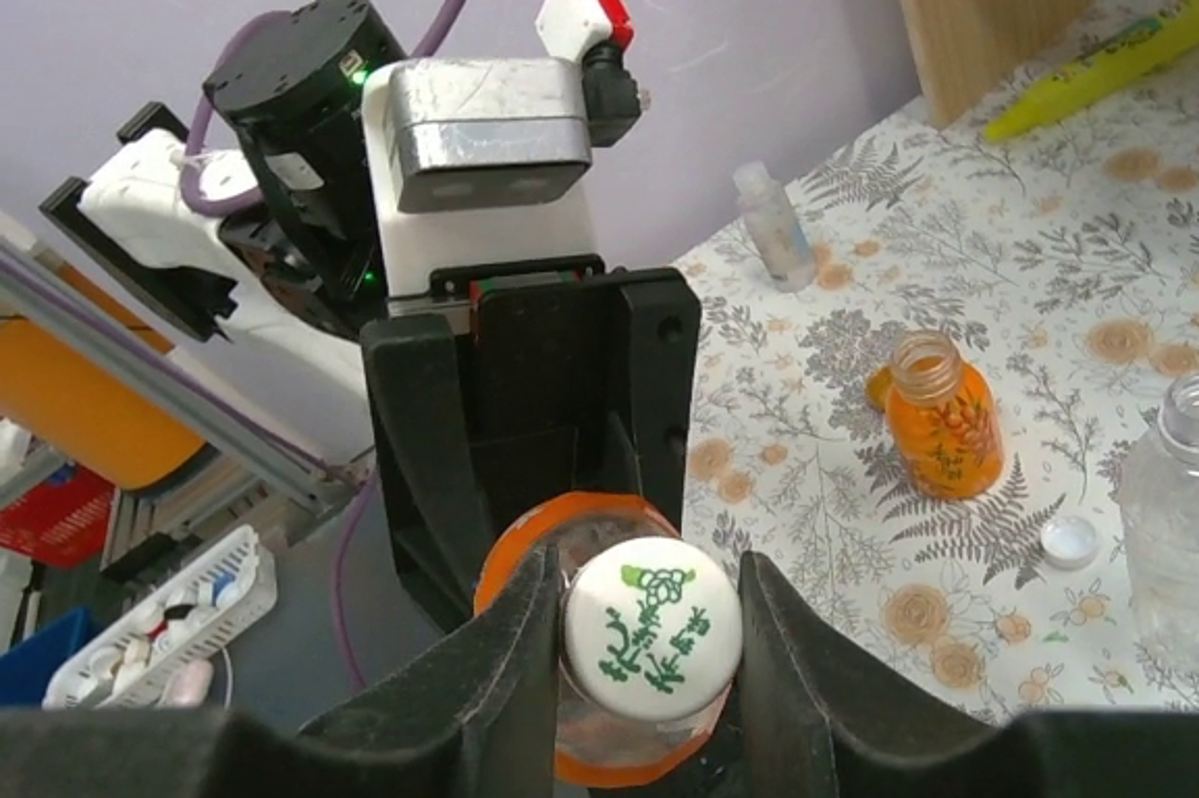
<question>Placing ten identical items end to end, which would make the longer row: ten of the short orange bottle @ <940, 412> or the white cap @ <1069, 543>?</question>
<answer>the short orange bottle</answer>
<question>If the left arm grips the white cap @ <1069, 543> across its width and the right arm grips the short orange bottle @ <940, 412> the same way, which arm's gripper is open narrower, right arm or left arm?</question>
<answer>left arm</answer>
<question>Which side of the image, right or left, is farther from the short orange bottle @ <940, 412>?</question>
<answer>left</answer>
